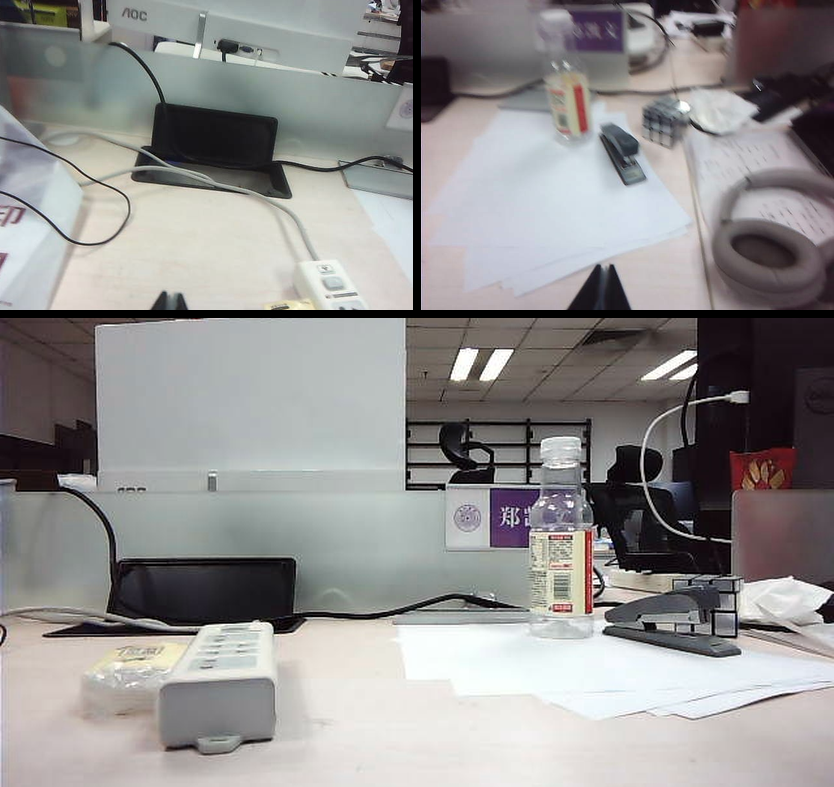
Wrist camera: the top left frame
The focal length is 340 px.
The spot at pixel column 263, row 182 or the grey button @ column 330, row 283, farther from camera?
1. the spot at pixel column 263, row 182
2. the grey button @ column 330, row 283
1
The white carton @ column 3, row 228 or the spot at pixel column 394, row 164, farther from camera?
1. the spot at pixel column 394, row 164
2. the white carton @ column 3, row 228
1
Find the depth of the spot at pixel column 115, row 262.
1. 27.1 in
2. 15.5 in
2
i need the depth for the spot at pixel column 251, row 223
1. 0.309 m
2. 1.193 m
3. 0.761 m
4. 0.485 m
4
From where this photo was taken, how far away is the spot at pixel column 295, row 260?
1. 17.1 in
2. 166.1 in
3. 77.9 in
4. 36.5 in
1
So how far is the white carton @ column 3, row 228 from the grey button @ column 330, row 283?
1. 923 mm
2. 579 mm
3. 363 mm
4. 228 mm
3
